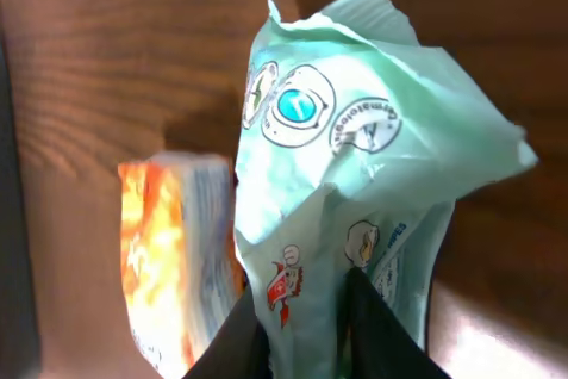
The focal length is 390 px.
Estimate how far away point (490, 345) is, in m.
0.093
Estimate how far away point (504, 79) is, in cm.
8.4
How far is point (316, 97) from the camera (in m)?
0.074
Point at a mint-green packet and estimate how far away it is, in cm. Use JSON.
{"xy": [378, 136], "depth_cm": 7.1}
